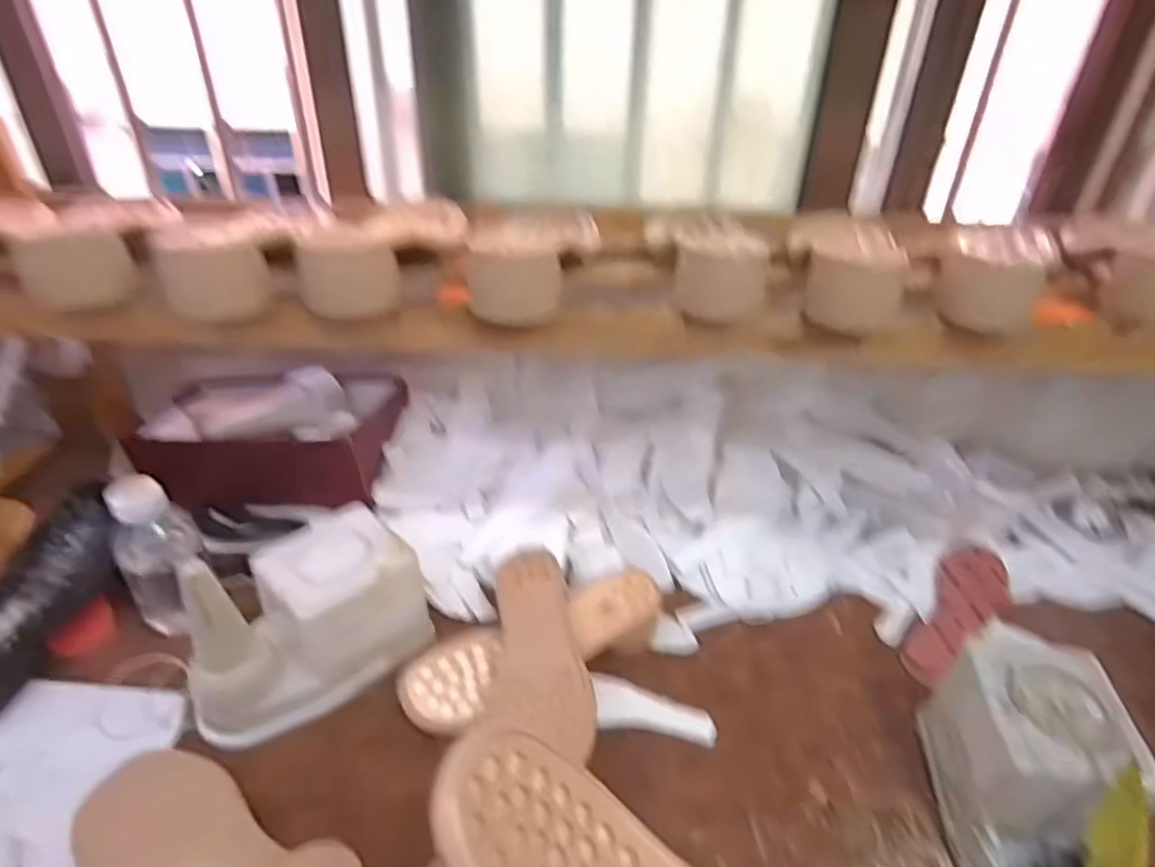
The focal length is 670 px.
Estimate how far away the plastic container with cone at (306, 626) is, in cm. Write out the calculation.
Edge pixels: (186, 672), (425, 591)
True size ≈ 22.1 cm
Apparent size = √((425 − 186)² + (672 − 591)²) = 252 px
Depth = focal length × true size ÷ apparent size = 670 × 22.1 ÷ 252 = 58.8 cm
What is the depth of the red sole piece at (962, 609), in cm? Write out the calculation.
Edge pixels: (999, 557), (902, 663)
True size ≈ 14.8 cm
Apparent size = √((999 − 902)² + (663 − 557)²) = 144 px
Depth = focal length × true size ÷ apparent size = 670 × 14.8 ÷ 144 = 68.9 cm
